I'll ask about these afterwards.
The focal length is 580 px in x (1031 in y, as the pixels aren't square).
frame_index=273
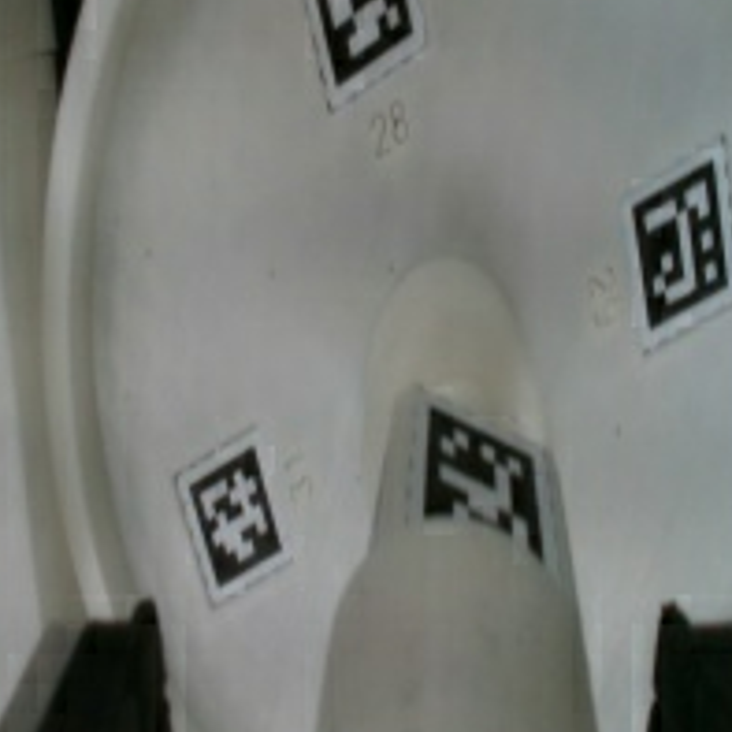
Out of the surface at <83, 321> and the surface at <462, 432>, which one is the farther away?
the surface at <83, 321>

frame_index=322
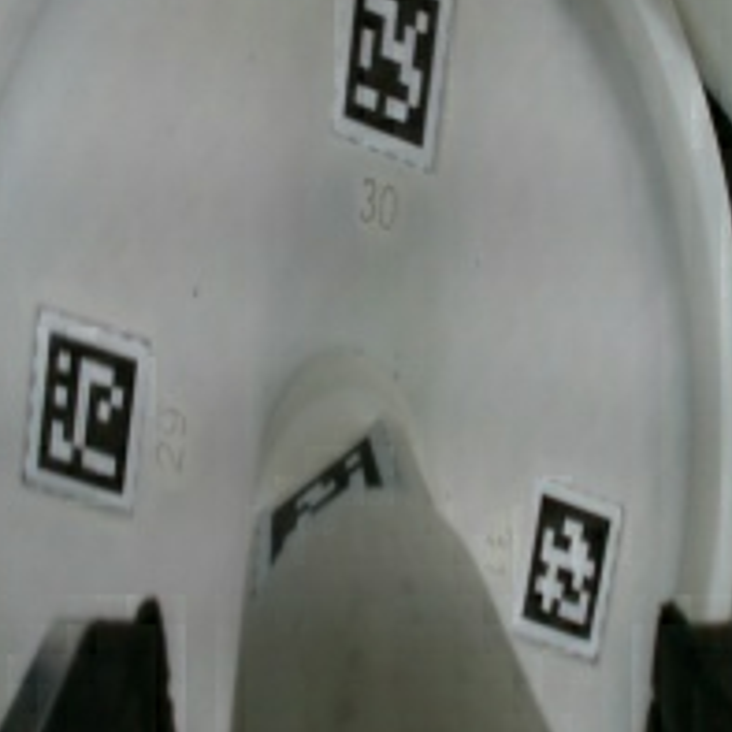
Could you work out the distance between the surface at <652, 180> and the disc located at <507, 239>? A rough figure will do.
approx. 4 cm

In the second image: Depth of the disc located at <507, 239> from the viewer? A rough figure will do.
approx. 15 cm

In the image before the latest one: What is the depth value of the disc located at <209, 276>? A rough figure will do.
approx. 15 cm

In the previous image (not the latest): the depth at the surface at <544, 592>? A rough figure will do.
approx. 8 cm

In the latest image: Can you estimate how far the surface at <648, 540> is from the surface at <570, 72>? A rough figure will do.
approx. 7 cm

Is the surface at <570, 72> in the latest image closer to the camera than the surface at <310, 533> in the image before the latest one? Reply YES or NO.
YES

